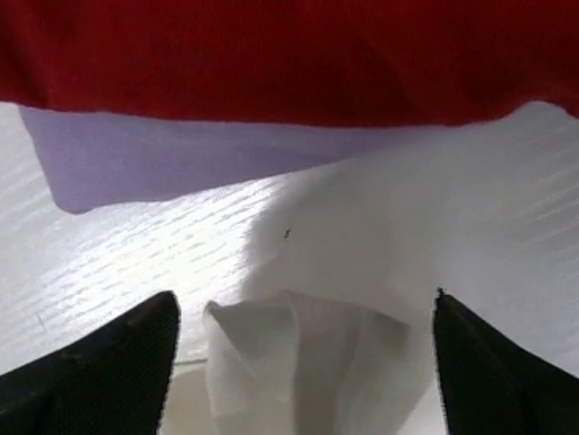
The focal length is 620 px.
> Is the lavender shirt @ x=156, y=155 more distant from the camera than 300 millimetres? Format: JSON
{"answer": false}
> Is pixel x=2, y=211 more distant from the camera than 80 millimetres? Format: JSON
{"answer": true}
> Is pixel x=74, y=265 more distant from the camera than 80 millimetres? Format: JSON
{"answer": true}
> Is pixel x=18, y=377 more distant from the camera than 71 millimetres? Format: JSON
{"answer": true}
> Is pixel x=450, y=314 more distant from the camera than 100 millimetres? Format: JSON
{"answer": true}
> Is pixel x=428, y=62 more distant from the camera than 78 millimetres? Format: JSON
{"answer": true}
